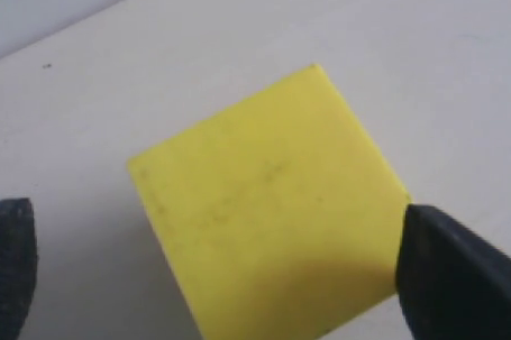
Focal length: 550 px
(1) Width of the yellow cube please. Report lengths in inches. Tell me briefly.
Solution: Somewhere near 2.3 inches.
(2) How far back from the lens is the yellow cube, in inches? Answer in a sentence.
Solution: Its depth is about 5.3 inches.
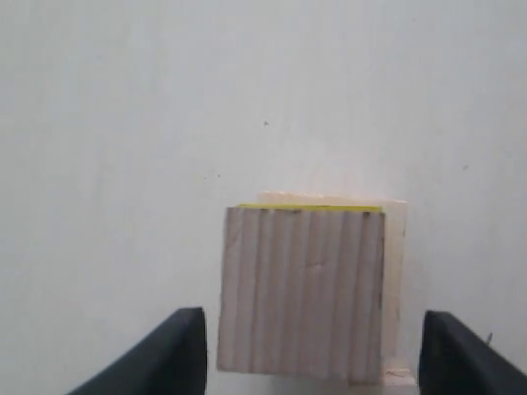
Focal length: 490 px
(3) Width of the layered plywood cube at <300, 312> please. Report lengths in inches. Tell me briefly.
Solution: Somewhere near 1.9 inches.
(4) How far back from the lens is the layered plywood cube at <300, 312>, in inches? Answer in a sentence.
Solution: Its depth is about 5.7 inches.
